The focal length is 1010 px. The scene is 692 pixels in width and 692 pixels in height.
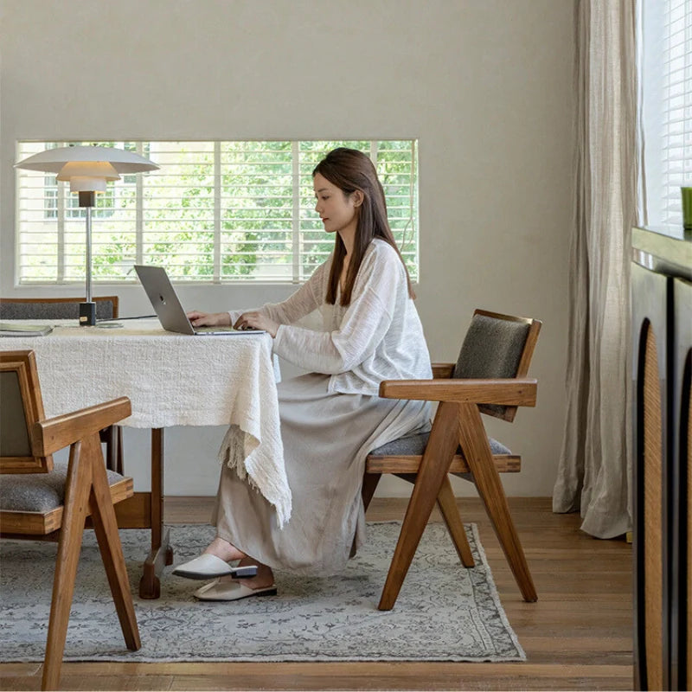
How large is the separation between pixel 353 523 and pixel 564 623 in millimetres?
628

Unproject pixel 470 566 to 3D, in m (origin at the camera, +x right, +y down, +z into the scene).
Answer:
(0.39, 0.70, 3.20)

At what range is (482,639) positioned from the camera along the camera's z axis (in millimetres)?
2545

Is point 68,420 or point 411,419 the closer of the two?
point 68,420

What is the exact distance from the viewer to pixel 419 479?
2.75 meters

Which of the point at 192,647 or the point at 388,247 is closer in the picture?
the point at 192,647

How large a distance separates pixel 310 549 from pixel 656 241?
178cm

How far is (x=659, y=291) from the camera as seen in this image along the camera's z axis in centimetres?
124

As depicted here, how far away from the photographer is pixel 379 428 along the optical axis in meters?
2.88

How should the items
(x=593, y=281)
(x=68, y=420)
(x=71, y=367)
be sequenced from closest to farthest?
(x=68, y=420) < (x=71, y=367) < (x=593, y=281)

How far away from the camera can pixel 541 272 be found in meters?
4.32

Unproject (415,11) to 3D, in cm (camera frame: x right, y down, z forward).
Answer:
(30, -142, 427)

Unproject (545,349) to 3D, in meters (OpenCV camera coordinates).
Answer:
(0.86, 0.01, 4.33)

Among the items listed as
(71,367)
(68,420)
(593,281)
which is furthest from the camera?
(593,281)

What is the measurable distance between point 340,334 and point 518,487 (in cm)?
180

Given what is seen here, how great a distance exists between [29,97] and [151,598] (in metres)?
2.46

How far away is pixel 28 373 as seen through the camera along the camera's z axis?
2.03m

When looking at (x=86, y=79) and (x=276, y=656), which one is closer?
(x=276, y=656)

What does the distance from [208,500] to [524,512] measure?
134 cm

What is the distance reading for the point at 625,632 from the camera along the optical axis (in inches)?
102

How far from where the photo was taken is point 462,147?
4.31 m

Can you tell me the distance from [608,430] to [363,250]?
1251 mm

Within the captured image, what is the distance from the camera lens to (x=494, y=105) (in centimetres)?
429
